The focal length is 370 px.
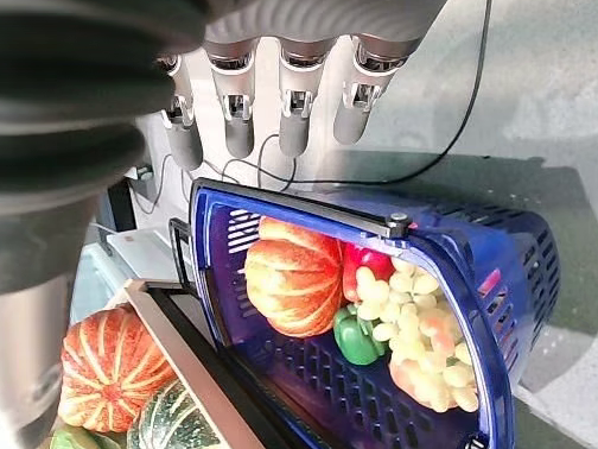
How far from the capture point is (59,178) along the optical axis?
0.051m

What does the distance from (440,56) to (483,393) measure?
19.82 inches

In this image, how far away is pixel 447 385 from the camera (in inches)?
17.69

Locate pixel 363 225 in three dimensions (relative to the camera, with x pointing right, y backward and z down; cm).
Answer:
(5.3, -31.2, 0.1)

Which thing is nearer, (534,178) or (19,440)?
(19,440)

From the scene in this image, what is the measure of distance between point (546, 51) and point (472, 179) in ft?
0.591

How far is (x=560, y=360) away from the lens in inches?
22.79

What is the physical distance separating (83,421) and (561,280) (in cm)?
78.0

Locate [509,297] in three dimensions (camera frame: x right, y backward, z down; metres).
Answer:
(0.188, -0.352, 0.067)

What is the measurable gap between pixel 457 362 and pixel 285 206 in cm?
23.8

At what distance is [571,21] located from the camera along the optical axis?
494 millimetres

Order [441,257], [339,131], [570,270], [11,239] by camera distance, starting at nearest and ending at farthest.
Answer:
[11,239]
[339,131]
[441,257]
[570,270]

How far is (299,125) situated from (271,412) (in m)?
0.452

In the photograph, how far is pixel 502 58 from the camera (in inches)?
21.58

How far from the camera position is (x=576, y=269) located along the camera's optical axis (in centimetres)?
53.6

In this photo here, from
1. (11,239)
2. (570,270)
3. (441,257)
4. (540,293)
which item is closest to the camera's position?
(11,239)

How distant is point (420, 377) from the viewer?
0.463m

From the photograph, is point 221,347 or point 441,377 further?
point 221,347

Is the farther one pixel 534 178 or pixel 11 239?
pixel 534 178

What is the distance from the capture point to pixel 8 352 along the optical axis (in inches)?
2.28

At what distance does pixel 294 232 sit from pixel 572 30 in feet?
1.375

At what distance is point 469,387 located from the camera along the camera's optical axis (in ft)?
1.302

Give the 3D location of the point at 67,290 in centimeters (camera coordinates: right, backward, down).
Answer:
(-4.2, -6.4, 1.2)
